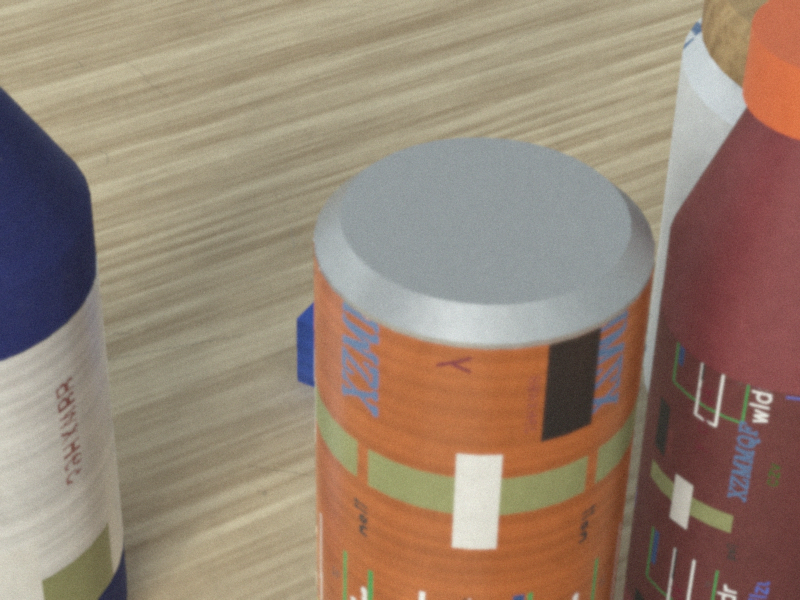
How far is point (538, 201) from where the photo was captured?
0.302m

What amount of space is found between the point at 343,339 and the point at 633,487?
0.170m

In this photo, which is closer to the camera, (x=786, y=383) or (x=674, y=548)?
(x=786, y=383)

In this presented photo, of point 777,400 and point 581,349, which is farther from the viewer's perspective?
point 777,400

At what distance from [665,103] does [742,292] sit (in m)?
0.255

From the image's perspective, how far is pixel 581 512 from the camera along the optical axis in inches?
12.14

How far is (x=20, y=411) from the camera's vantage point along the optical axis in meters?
0.352

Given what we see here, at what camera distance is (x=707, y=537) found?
0.366m

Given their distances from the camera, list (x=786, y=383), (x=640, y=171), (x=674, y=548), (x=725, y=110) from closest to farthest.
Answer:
(x=786, y=383) → (x=674, y=548) → (x=725, y=110) → (x=640, y=171)

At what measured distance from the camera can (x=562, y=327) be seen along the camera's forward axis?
0.926 feet

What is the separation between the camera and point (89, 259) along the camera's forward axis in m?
0.356

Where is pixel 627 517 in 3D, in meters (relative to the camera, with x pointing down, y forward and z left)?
(0.049, 0.439, -0.052)

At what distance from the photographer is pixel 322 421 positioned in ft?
1.025

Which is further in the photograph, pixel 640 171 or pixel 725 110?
pixel 640 171

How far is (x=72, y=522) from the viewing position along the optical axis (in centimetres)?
37.7

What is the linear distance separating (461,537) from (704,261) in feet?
0.232

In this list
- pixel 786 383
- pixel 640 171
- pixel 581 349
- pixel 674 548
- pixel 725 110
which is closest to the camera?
pixel 581 349

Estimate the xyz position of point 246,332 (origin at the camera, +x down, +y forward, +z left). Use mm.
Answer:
(8, 490, 39)

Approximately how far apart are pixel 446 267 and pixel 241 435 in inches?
7.09

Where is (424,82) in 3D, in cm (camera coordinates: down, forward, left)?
(-6.6, 58.8, -0.7)

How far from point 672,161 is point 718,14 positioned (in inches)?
1.66

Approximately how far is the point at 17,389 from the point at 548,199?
0.353 ft

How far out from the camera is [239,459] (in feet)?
1.483
